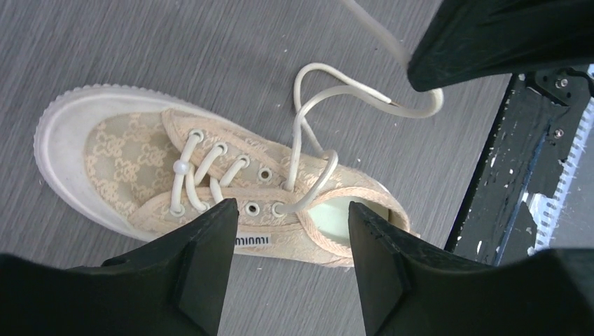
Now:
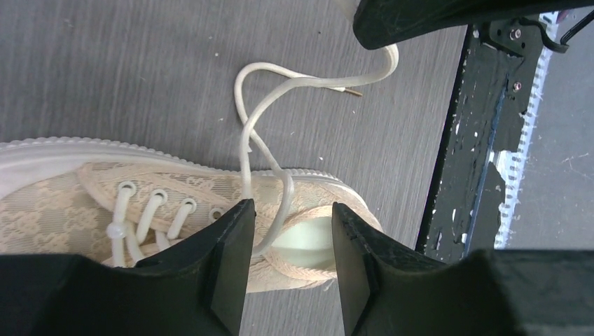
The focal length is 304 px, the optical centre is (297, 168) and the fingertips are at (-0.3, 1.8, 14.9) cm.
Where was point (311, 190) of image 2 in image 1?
[349, 173]
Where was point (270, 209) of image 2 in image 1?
[311, 179]
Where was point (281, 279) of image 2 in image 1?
[309, 247]
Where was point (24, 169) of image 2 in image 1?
[125, 101]
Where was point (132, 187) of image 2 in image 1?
[200, 135]
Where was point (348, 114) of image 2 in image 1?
[390, 125]
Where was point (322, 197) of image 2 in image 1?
[359, 180]
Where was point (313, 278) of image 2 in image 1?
[338, 253]
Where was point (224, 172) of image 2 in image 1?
[276, 143]
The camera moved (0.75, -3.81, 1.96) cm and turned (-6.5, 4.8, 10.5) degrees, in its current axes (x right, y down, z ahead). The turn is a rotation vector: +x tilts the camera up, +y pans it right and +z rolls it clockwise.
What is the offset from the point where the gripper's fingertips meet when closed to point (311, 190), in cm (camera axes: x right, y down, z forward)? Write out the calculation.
Match in image 1: (349, 173)
Lens distortion: small
With the camera's turn undone = (349, 173) rotated by (6.5, -4.8, -10.5) degrees = (320, 132)
Shift in y = 132 − 190 = -58 px
Pixels from centre = 132 − 168 = -36 px
Depth = (focal length × move down − pixels from centre × move ahead) / shift = (304 × (-3.81) − (-36) × 1.96) / (-58) = (-1158.24 − (-70.56)) / (-58) = -1087.68 / (-58) = 18.8 cm
Right of the camera = (x − centre x) × depth / focal length = (311 − 297) × 18.8 / 304 = 0.9 cm
Down from the camera = (y − centre y) × depth / focal length = (190 − 168) × 18.8 / 304 = 1.4 cm
Offset = (right, down, depth) − fingertips = (0.9, 1.4, 18.8) − (-0.3, 1.8, 14.9) = (1.2, -0.4, 3.9) cm
Would closing now pinch that exact spot? no
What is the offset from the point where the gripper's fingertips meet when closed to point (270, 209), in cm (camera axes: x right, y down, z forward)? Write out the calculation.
Match in image 1: (311, 179)
Lens distortion: small
With the camera's turn undone = (311, 179) rotated by (6.5, -4.8, -10.5) degrees = (284, 144)
Shift in y = 144 − 209 = -65 px
Pixels from centre = 144 − 168 = -24 px
Depth = (focal length × move down − pixels from centre × move ahead) / shift = (304 × (-3.81) − (-24) × 1.96) / (-65) = (-1158.24 − (-47.04)) / (-65) = -1111.2 / (-65) = 17.1 cm
Right of the camera = (x − centre x) × depth / focal length = (270 − 297) × 17.1 / 304 = -1.5 cm
Down from the camera = (y − centre y) × depth / focal length = (209 − 168) × 17.1 / 304 = 2.3 cm
Offset = (right, down, depth) − fingertips = (-1.5, 2.3, 17.1) − (-0.3, 1.8, 14.9) = (-1.2, 0.5, 2.2) cm
Would closing now pinch that exact spot? no
